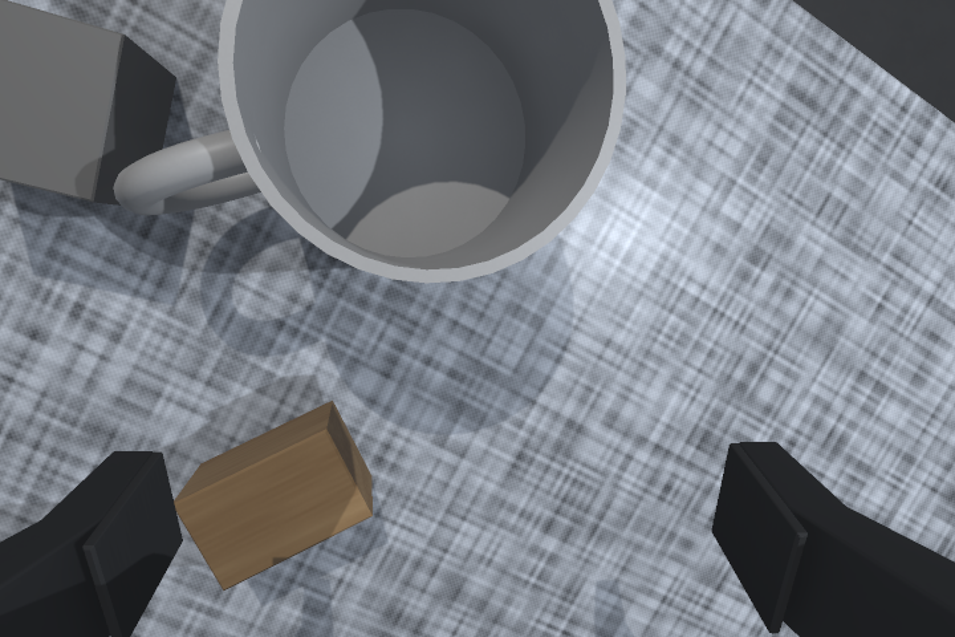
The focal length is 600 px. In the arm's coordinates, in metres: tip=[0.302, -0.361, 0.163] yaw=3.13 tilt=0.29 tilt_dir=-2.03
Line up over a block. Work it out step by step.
Block: at (276, 495)
Going straight down, the gripper lands at: (406, 359)
Offset right in the picture ≈ -0.043 m
Offset up in the picture ≈ -0.034 m
Picture right, in the arm's axes = (cos(yaw), sin(yaw)) = (cos(3.13), sin(3.13)) = (-1.000, 0.012)
Picture up, in the arm's axes = (-sin(yaw), cos(yaw)) = (-0.012, -1.000)
Move = offset right * picture right + offset up * picture up = -0.043 * (-1.000, 0.012) + (-0.034) * (-0.012, -1.000) = (0.043, 0.033) m
Goal = tip + move = (0.302, -0.361) + (0.043, 0.033) = (0.345, -0.328) m
Distance to move = sqrt(0.043^2 + 0.033^2) = 0.054 m
Lined up to begin with (within 0.02 m)? 0.054 >= 0.02, so no
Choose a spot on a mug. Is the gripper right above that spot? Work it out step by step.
Mug: at (406, 128)
Going straight down, the gripper lands at: (406, 359)
Offset right in the picture ≈ 0.001 m
Offset up in the picture ≈ 0.081 m
Picture right, in the arm's axes = (cos(yaw), sin(yaw)) = (cos(3.13), sin(3.13)) = (-1.000, 0.012)
Picture up, in the arm's axes = (-sin(yaw), cos(yaw)) = (-0.012, -1.000)
Move = offset right * picture right + offset up * picture up = 0.001 * (-1.000, 0.012) + 0.081 * (-0.012, -1.000) = (-0.002, -0.081) m
Goal = tip + move = (0.302, -0.361) + (-0.002, -0.081) = (0.300, -0.442) m
Distance to move = sqrt((-0.002)^2 + (-0.081)^2) = 0.081 m
Lined up (within 0.02 m)? 0.081 >= 0.02, so no
